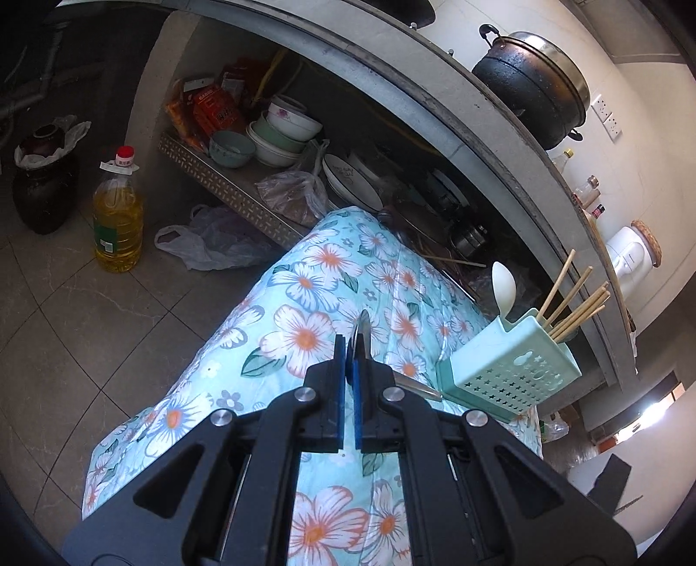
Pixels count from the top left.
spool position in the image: Not in this picture.
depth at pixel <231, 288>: 76.1 centimetres.
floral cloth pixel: <304, 304>
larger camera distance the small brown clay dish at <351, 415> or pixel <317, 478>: Not in the image.
